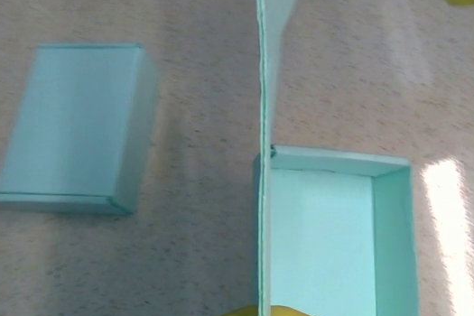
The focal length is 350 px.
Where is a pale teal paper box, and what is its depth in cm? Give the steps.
Pixel: (76, 156)
Edge pixels: (64, 211), (95, 44)
Apparent span = sqrt((95 - 64)^2 + (211 - 44)^2) = 170 px
True span ≈ 15.3 cm
Distance from the camera = focal length * true span / apparent span = 350 * 15.3 / 170 = 31.5 cm
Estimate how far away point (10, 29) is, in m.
0.39
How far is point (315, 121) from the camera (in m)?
0.33
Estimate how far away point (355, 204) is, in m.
0.27
